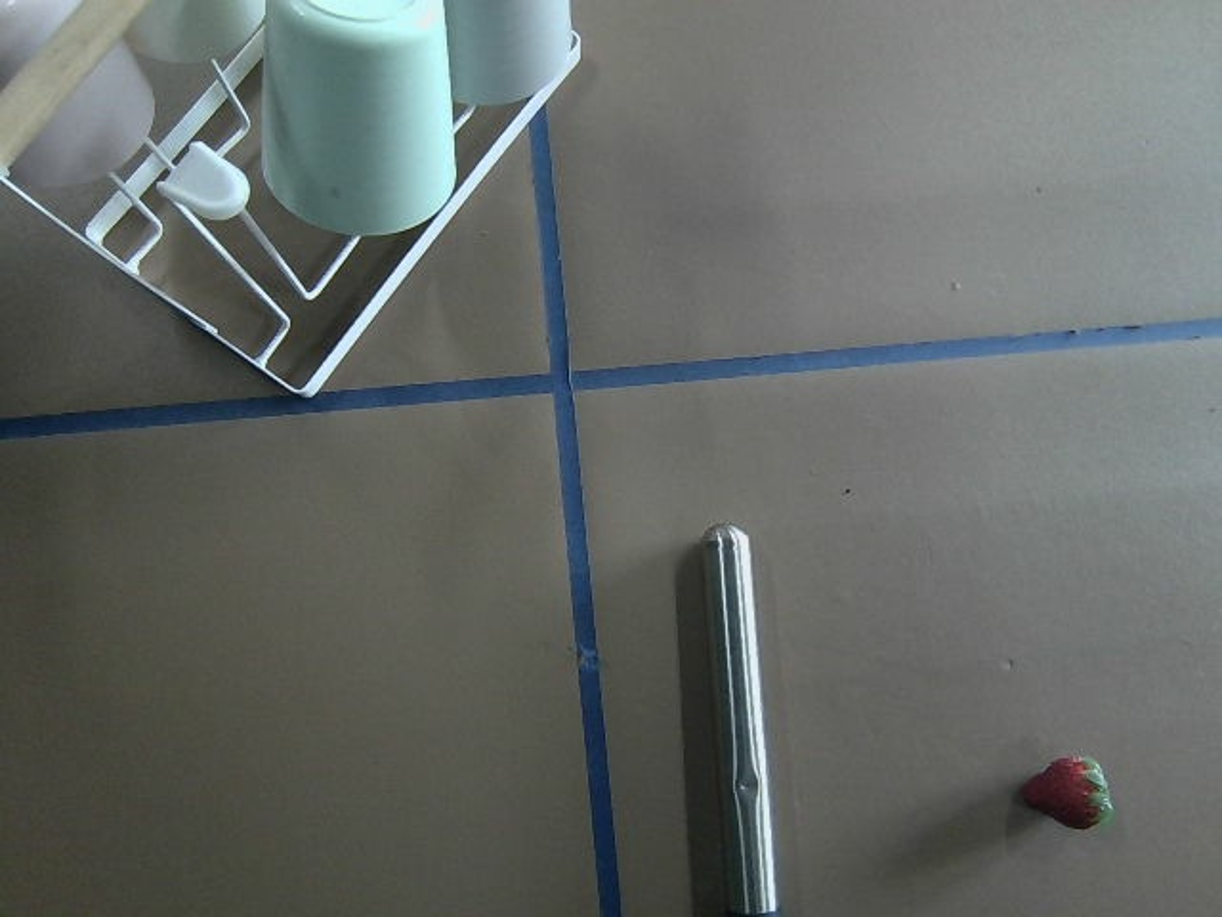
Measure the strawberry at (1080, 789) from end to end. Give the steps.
True size ≈ 3.2 cm
Edge pixels: (1047, 815), (1103, 773)
Size in pixels = √((1103 − 1047)² + (815 − 773)²) = 70 px
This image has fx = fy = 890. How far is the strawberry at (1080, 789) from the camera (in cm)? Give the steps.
Depth = focal length × true size / size in pixels = 890 × 3.2 / 70 = 40.7 cm
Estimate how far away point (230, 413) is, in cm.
42.4
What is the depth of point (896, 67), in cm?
46.7
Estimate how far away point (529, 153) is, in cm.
44.8
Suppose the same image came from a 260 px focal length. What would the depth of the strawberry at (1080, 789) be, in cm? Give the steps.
Depth = focal length × true size / size in pixels = 260 × 3.2 / 70 = 11.9 cm
